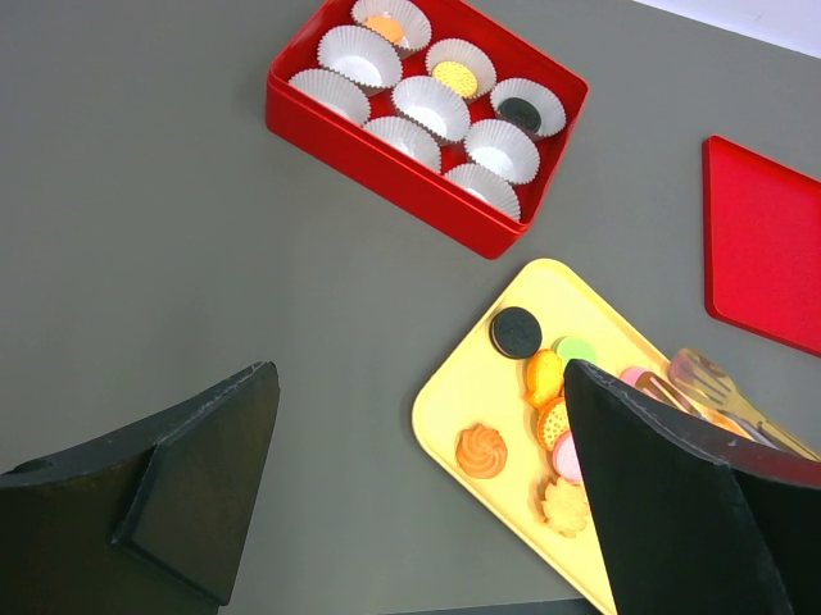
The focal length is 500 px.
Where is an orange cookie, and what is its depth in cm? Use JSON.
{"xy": [545, 365], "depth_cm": 41.8}
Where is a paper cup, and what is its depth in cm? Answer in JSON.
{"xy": [354, 51], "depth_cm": 47.5}
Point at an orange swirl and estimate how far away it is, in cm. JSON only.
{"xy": [480, 449], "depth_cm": 38.6}
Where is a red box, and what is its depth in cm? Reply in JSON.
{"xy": [298, 118], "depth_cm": 40.9}
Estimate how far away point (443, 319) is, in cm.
42.8
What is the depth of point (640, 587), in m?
0.10
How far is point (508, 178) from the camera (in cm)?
47.7
